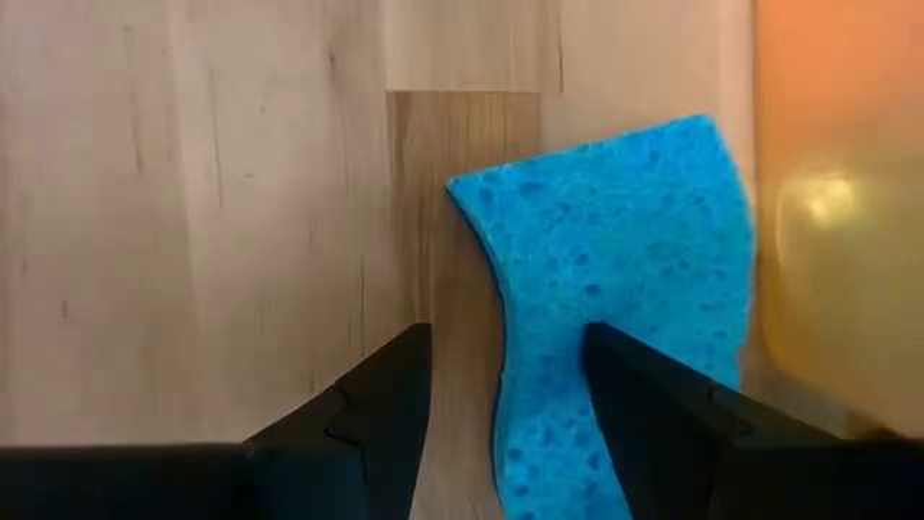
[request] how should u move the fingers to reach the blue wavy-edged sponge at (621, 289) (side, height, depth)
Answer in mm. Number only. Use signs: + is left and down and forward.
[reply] (-23, -13, +1)
